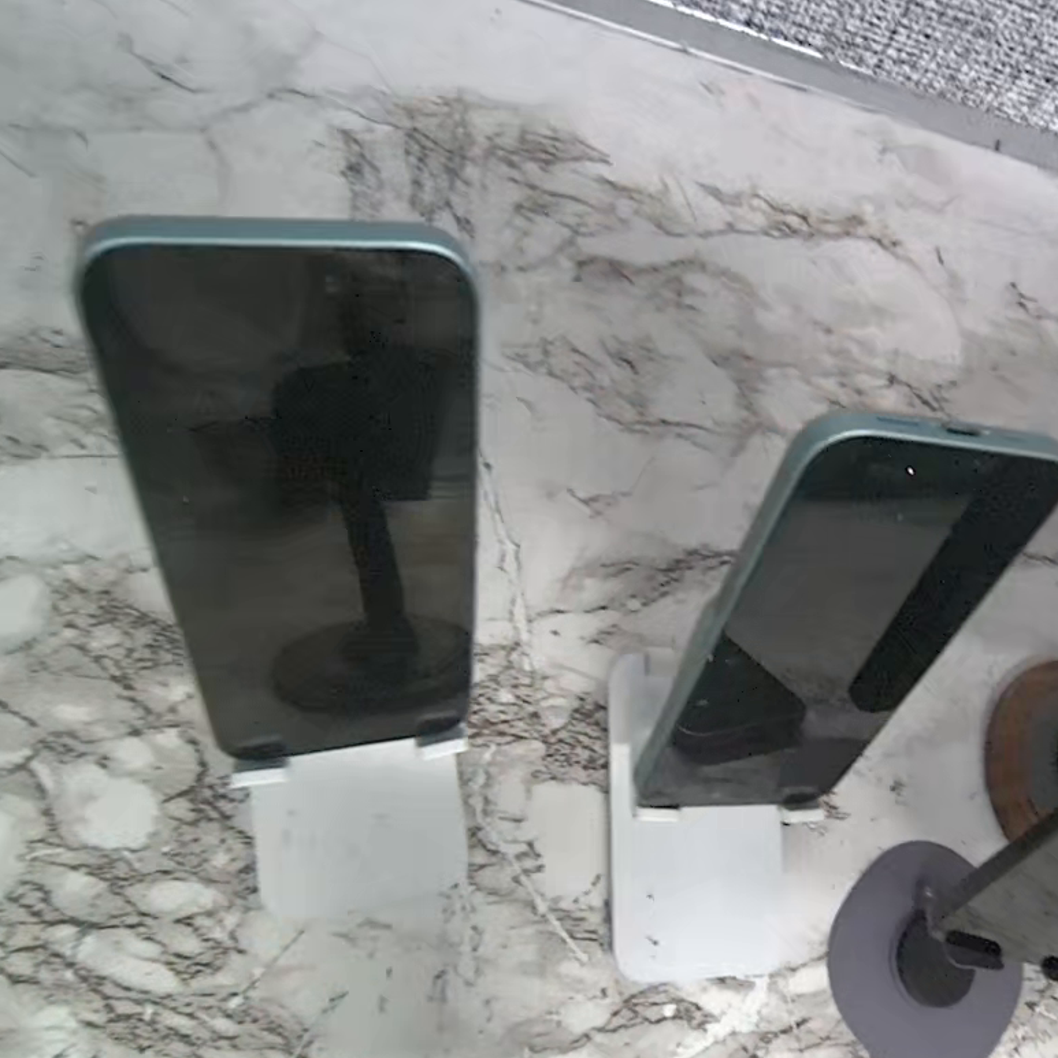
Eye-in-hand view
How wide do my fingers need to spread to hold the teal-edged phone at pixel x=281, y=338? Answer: 2.7in.
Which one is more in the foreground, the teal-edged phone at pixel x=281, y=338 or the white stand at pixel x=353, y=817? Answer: The teal-edged phone.
